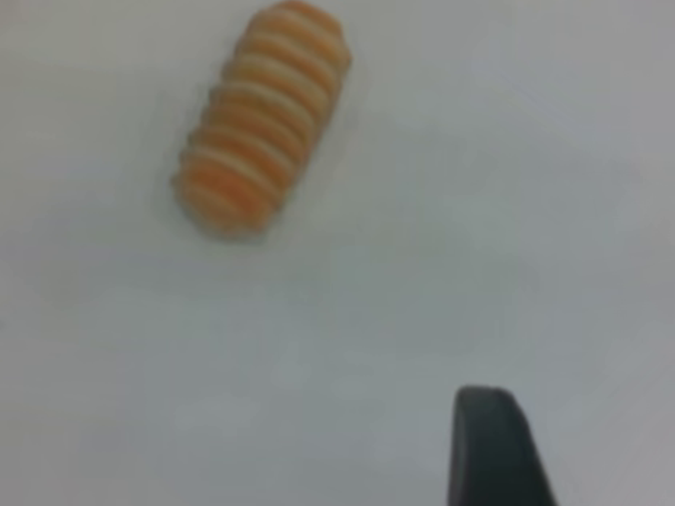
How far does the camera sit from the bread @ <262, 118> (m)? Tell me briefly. Looks like 0.458 meters.
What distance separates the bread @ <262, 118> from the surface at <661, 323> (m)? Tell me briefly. 0.238 meters or so.
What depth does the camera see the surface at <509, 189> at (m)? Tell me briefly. Its depth is about 0.508 meters.
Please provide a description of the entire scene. A ridged, orange-brown object resembling a small bread roll or pastry lies on a plain, pale grey surface, towards the upper left. A dark, finger-like shape, probably part of the gripper, extends into view from the bottom edge on the right. The rest of the surface appears empty, and the image is somewhat blurry.
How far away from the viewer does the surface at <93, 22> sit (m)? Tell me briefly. About 0.521 meters.
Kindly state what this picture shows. The picture shows a single orange-brown, ridged item resembling a piece of bread on a pale surface, with a dark gripper tip visible at the lower edge.
